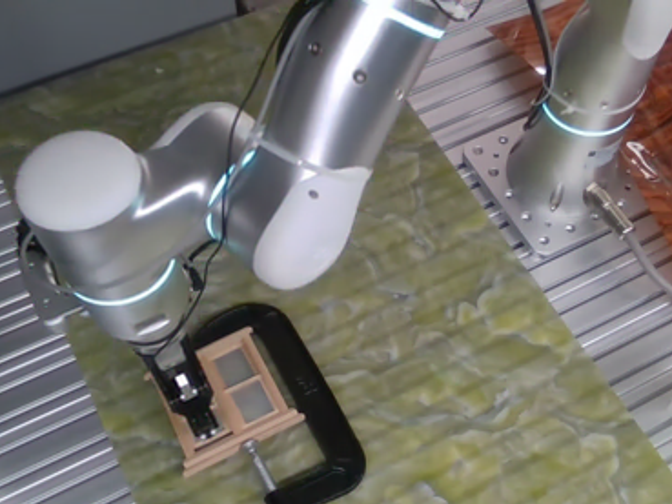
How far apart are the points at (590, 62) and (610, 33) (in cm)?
5.0
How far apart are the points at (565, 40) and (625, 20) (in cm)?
11.2
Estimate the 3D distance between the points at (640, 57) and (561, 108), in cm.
12.6
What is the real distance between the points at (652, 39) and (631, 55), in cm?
2.9
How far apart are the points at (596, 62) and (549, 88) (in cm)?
10.2
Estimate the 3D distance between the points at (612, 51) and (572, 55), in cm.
5.6
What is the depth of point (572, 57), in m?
1.01
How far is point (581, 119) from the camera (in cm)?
106.4
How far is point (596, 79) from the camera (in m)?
1.00
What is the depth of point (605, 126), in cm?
107.1
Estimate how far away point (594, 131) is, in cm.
107.9
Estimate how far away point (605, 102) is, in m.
1.03
